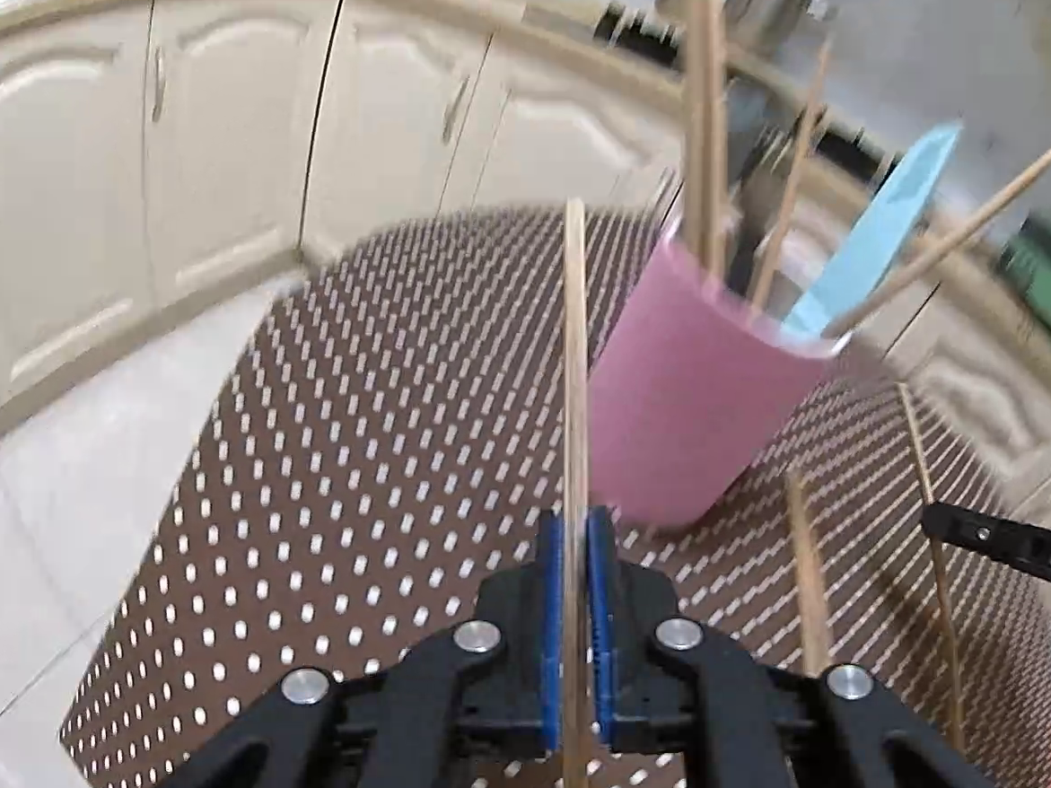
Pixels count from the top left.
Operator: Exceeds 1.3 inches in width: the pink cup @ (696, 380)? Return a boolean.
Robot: True
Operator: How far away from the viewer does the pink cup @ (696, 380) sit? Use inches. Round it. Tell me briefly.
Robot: The pink cup @ (696, 380) appears at a camera distance of 8 inches.
